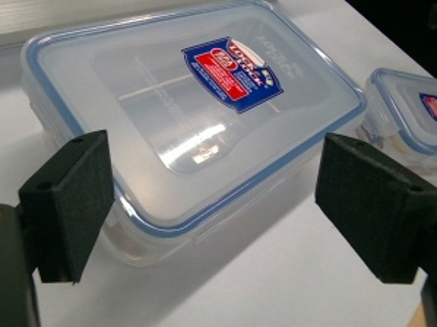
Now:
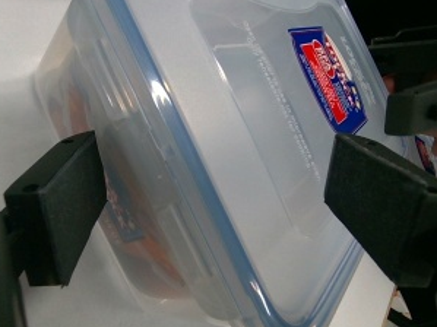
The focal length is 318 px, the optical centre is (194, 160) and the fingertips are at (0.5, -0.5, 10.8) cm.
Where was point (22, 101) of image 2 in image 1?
[38, 145]
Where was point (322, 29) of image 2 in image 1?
[228, 38]
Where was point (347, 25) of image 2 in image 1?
[275, 25]
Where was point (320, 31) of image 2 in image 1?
[225, 40]
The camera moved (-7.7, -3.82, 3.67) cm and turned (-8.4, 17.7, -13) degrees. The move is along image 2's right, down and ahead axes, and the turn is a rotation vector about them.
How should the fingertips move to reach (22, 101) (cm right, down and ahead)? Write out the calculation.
In image 1: (38, 145)
Lens distortion: small
Corrected for the turn = (38, 145) rotated by (8.4, -17.7, 13) degrees = (-102, 30)
Shift in x = -102 - 22 = -124 px
Pixels from centre = -102 - 194 = -296 px
Depth = (focal length * move right - pixels from centre * move ahead) / shift = (318 * (-7.7) - (-296) * 3.67) / (-124) = (-2448.6 - (-1086.32)) / (-124) = -1362.28 / (-124) = 11.0 cm
Right of the camera = (x - centre x) * depth / focal length = (22 - 194) * 11.0 / 318 = -5.9 cm
Down from the camera = (y - centre y) * depth / focal length = (101 - 160) * 11.0 / 318 = -2.0 cm
From the fingertips = (right, down, depth) - fingertips = (-5.9, -2.0, 11.0) - (0.5, -0.5, 10.8) = (-6.4, -1.5, 0.2) cm
Between the fingers? no
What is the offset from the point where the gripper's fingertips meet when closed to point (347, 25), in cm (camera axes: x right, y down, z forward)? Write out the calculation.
In image 1: (275, 25)
Lens distortion: small
Corrected for the turn = (275, 25) rotated by (8.4, -17.7, 13) degrees = (212, -14)
Shift in x = 212 - 347 = -135 px
Pixels from centre = 212 - 194 = 18 px
Depth = (focal length * move right - pixels from centre * move ahead) / shift = (318 * (-7.7) - 18 * 3.67) / (-135) = (-2448.6 - 66.06) / (-135) = -2514.66 / (-135) = 18.6 cm
Right of the camera = (x - centre x) * depth / focal length = (347 - 194) * 18.6 / 318 = 8.9 cm
Down from the camera = (y - centre y) * depth / focal length = (25 - 160) * 18.6 / 318 = -7.9 cm
From the fingertips = (right, down, depth) - fingertips = (8.9, -7.9, 18.6) - (0.5, -0.5, 10.8) = (8.4, -7.4, 7.8) cm
Between the fingers? no
